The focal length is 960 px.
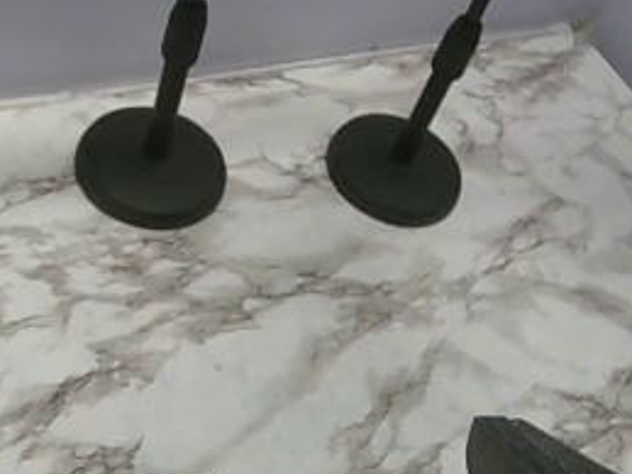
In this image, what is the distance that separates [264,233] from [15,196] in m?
0.177

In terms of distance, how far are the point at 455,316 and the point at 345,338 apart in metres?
0.092

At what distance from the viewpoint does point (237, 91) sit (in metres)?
0.785

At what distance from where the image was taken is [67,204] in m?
0.658

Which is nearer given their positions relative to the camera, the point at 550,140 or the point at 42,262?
the point at 42,262

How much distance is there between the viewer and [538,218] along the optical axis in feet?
2.613

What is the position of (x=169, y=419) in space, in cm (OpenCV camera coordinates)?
(-9.0, 11.1, 57.4)

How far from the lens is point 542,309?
2.402 ft

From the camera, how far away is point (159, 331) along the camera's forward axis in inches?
24.14

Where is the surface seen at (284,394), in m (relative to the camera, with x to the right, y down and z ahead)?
(-0.021, 0.102, 0.612)

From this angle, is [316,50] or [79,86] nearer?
[79,86]

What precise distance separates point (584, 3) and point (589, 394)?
0.467 meters

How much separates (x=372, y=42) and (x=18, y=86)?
0.323 m

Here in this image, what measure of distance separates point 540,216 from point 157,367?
36.2cm

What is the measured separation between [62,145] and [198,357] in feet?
0.651

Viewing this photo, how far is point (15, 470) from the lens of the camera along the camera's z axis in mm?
522

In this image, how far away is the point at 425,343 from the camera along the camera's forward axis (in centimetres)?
67.5

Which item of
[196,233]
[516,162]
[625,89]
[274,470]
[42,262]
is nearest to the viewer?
[274,470]

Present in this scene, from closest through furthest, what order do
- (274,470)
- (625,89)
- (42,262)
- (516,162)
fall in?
(274,470)
(42,262)
(516,162)
(625,89)

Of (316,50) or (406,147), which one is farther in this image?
(316,50)

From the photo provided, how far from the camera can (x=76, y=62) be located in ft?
2.369

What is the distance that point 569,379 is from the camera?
0.694 m

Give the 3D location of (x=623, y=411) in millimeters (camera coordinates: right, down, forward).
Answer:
(218, 125, 691)
